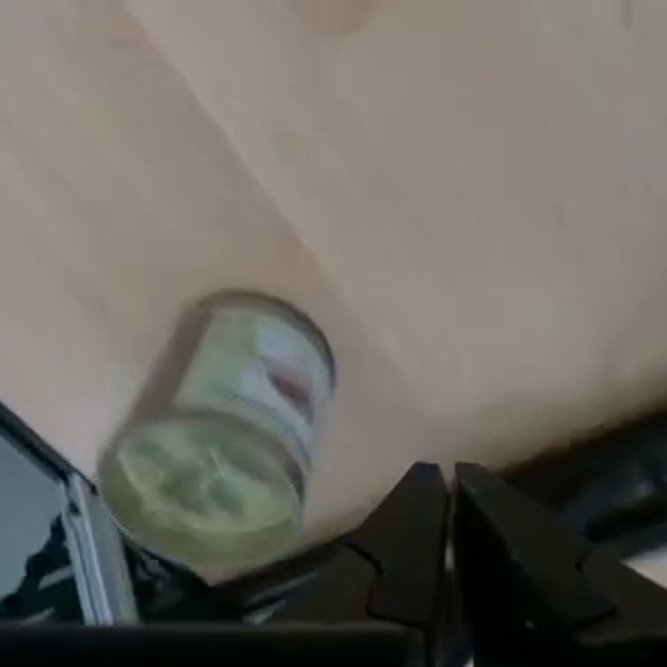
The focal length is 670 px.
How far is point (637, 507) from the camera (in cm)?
32.5
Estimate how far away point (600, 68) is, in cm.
23.5
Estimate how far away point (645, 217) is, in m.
0.27
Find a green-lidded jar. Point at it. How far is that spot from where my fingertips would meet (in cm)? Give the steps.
Where the fingertips would meet: at (440, 490), depth: about 10.9 cm
Green-lidded jar: at (204, 464), depth: about 23.6 cm
Ahead = object depth - fingertip depth = 23.6 - 10.9 = 12.7 cm
Right of the fingertips: about -7.1 cm
Down from the fingertips: about 1.2 cm
Straight-line distance = sqrt(ahead^2 + right^2 + down^2) = sqrt(12.7^2 + (-7.1)^2 + 1.2^2) = 14.6 cm
